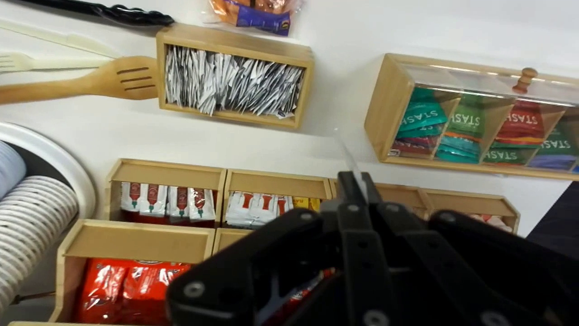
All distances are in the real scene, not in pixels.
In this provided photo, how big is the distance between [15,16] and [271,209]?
0.388m

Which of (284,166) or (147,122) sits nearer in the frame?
(147,122)

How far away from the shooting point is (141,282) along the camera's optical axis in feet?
1.272

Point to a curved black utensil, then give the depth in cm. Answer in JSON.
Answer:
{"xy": [140, 17], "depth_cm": 38.5}

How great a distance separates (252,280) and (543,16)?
50.8 centimetres

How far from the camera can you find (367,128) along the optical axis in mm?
473

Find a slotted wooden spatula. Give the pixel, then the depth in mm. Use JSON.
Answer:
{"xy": [108, 81], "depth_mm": 419}

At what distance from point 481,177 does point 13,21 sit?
2.296ft

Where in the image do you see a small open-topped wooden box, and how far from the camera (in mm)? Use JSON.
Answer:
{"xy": [235, 38], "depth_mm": 382}

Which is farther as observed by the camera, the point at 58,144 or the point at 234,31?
the point at 58,144

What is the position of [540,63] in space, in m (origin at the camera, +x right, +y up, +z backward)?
(0.339, 0.137, -0.453)

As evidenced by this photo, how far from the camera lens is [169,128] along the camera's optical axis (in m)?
0.479

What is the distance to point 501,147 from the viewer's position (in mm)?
430

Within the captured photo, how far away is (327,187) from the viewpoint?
530 mm

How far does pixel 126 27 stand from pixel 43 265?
0.394m

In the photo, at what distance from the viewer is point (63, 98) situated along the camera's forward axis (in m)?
0.444

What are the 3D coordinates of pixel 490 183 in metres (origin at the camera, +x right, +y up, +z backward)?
(0.342, -0.033, -0.574)

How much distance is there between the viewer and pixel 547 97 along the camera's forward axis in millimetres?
408

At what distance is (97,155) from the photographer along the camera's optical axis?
49.6cm
